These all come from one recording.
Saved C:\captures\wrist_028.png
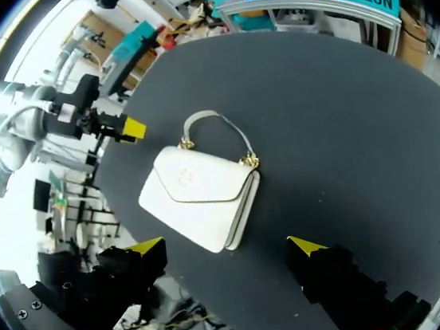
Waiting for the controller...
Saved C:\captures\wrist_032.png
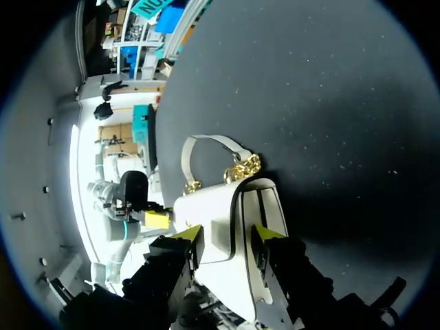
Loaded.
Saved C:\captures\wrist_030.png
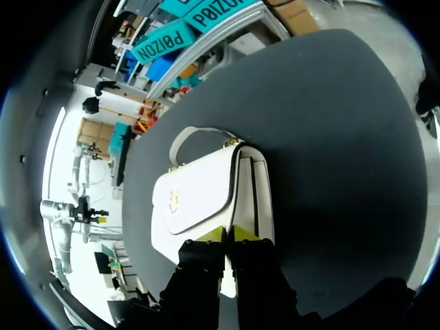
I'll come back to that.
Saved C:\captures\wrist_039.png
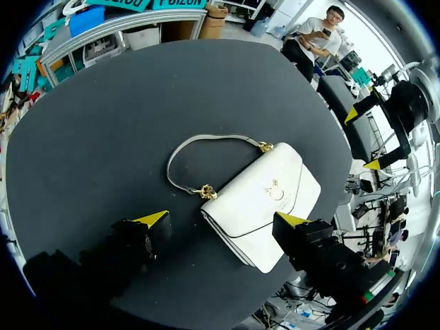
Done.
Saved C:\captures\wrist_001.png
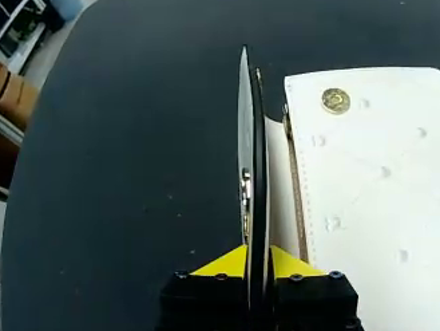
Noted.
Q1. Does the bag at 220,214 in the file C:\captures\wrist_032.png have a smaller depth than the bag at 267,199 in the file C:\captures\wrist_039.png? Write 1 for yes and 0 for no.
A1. 1

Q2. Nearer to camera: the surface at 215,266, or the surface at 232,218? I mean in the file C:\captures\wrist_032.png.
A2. surface at 232,218

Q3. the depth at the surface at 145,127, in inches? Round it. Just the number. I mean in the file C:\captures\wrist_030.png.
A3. 117

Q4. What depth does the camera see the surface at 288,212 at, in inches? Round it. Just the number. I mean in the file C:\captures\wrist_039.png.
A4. 8

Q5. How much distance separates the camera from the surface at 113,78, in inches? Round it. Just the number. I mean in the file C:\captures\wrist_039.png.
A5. 9

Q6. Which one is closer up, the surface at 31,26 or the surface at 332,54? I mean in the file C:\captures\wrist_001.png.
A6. surface at 332,54

